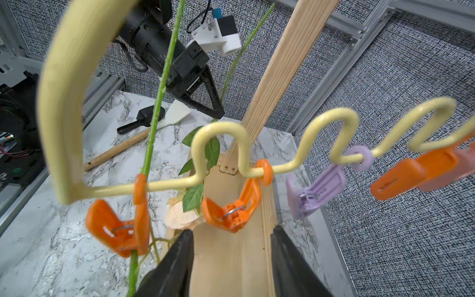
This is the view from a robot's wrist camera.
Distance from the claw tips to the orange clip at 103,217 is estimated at 6.7 cm.
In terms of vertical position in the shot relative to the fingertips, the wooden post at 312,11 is further up.
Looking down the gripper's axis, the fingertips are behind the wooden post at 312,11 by 22.1 cm.
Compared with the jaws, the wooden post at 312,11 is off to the right.
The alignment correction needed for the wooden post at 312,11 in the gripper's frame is 11.0 cm right and 13.8 cm up.
